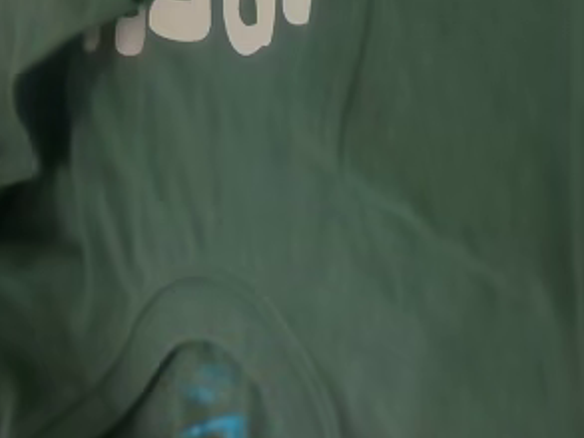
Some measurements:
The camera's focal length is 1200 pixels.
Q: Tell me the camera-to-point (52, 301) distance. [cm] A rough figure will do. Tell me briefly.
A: Roughly 49 centimeters.
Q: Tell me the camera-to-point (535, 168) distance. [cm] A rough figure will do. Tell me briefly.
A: Roughly 24 centimeters.
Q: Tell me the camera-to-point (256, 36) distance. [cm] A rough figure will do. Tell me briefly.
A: Roughly 34 centimeters.
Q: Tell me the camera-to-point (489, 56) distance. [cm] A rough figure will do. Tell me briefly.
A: Roughly 25 centimeters.
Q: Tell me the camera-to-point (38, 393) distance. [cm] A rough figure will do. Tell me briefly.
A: Roughly 49 centimeters.
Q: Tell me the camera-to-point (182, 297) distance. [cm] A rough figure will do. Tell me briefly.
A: Roughly 39 centimeters.
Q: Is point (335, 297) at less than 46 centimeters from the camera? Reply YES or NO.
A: YES
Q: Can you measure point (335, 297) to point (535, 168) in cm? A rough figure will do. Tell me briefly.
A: Roughly 9 centimeters in a straight line.
